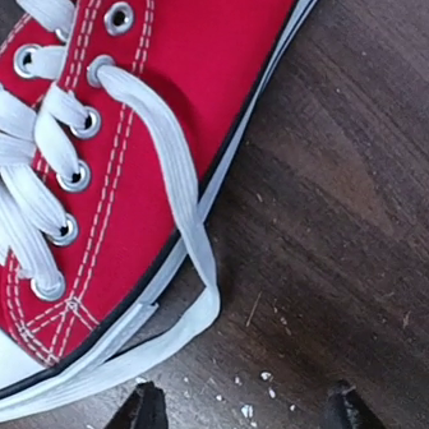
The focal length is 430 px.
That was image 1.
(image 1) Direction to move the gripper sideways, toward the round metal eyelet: left.
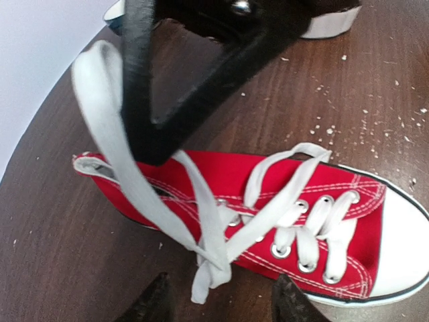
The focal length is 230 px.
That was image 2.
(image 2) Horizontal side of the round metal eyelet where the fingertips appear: left
